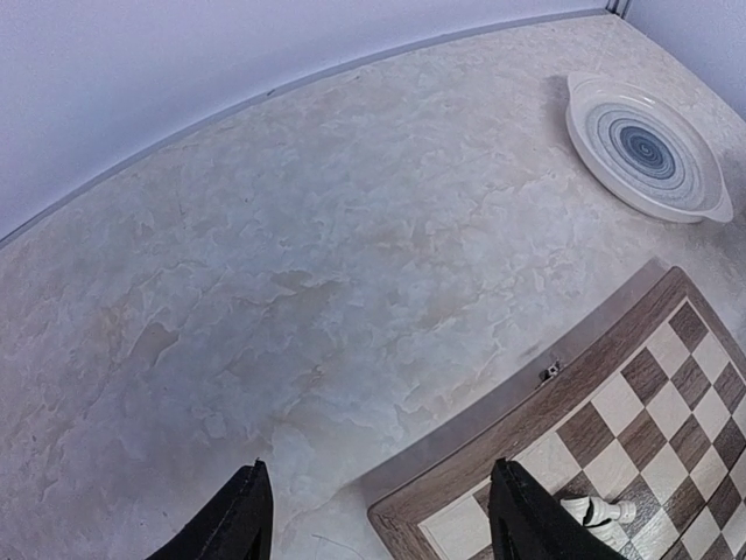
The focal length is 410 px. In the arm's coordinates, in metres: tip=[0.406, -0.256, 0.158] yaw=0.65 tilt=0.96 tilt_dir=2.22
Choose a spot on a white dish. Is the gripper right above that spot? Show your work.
White dish: pixel (641, 148)
Where the gripper would land: (379, 486)
Offset right in the picture ≈ 0.272 m
Offset up in the picture ≈ 0.275 m
Picture right, in the arm's axes = (cos(yaw), sin(yaw)) = (cos(0.65), sin(0.65)) = (0.796, 0.605)
Picture up, in the arm's axes = (-sin(yaw), cos(yaw)) = (-0.605, 0.796)
Move = offset right * picture right + offset up * picture up = 0.272 * (0.796, 0.605) + 0.275 * (-0.605, 0.796) = (0.050, 0.383) m
New position = tip + move = (0.406, -0.256) + (0.050, 0.383) = (0.456, 0.127) m
Length of the move = sqrt(0.050^2 + 0.383^2) = 0.386 m
Lined up (within 0.02 m)? 0.386 >= 0.02, so no
